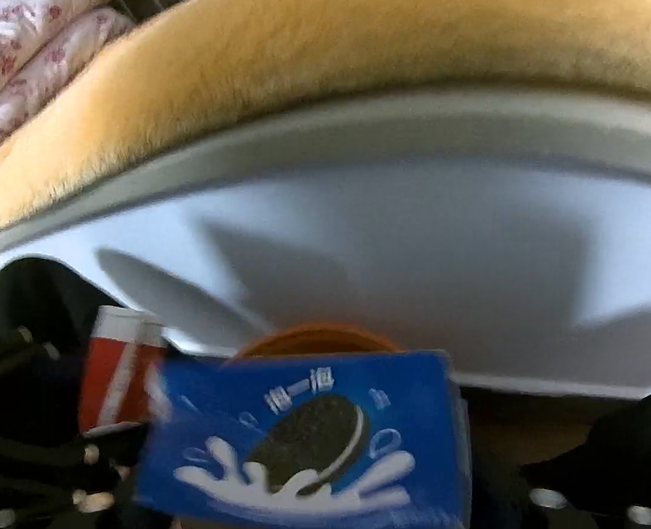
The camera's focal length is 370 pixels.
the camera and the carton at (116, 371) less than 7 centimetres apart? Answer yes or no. no
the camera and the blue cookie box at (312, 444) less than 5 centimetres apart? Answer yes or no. no
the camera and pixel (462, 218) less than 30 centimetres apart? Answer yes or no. yes
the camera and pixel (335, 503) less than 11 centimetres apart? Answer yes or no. yes
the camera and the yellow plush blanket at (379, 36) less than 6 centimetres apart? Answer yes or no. no
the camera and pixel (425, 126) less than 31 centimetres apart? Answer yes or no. yes
